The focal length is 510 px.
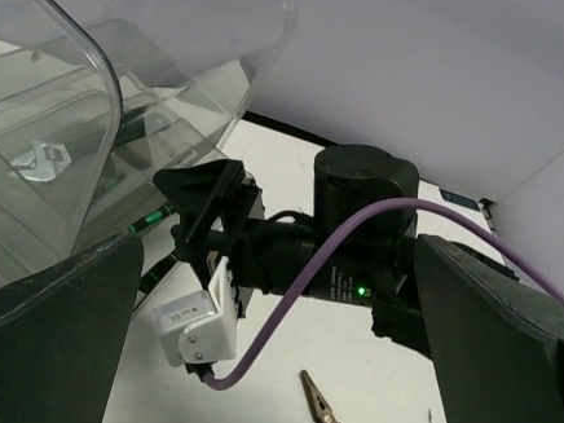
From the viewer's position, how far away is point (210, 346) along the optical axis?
350mm

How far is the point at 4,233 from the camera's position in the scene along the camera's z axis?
45.9 cm

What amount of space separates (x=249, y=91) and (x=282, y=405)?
34.9 centimetres

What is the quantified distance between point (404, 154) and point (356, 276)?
2.194 feet

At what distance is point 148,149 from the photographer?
16.39 inches

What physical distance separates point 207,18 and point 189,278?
0.298 m

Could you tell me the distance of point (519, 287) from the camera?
0.324ft

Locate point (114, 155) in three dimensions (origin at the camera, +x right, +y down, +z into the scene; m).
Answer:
(-0.115, -0.038, 0.351)

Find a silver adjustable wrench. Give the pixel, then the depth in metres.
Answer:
(43,159), 0.368 metres

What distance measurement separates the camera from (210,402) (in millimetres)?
538

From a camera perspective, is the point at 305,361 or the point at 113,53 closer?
the point at 113,53

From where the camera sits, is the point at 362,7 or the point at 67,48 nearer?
the point at 67,48

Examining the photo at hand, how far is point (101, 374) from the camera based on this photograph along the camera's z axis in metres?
0.125

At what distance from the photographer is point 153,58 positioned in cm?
57.4

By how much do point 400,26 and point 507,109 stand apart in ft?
0.931

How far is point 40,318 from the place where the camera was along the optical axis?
95 mm

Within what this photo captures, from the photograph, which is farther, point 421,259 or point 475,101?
point 475,101

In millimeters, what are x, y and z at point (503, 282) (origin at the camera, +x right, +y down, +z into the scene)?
(45, 15, 103)
